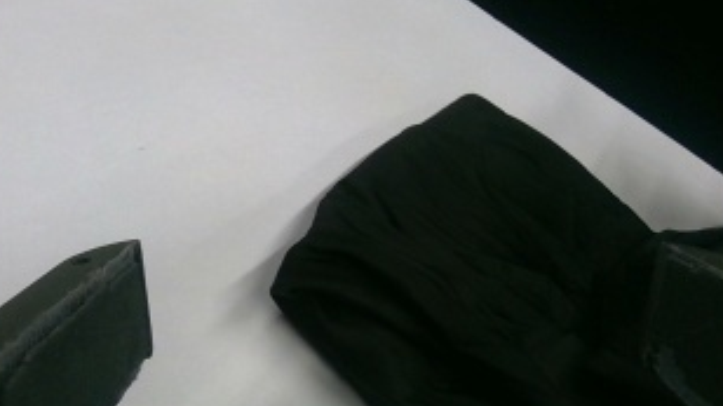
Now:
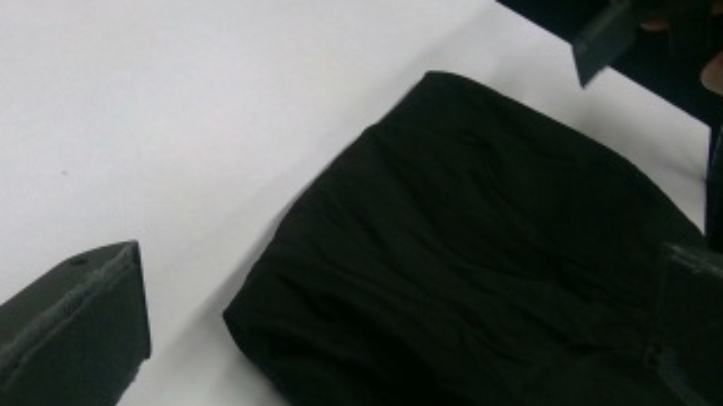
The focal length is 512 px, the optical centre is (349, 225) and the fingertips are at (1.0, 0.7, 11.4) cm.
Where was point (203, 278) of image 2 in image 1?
[251, 247]
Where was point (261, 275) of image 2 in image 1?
[310, 246]
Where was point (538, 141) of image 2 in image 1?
[545, 160]
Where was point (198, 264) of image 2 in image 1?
[247, 234]
